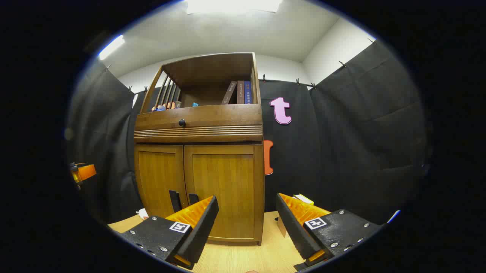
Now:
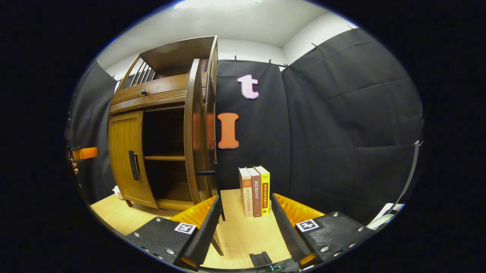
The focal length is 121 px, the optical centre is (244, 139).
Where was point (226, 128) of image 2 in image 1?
hidden
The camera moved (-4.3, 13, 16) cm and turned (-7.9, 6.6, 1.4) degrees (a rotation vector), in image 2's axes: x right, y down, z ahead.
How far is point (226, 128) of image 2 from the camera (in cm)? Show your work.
Same point in image 1: hidden, so can't triangulate
Depth by eye ≈ 87.5 cm
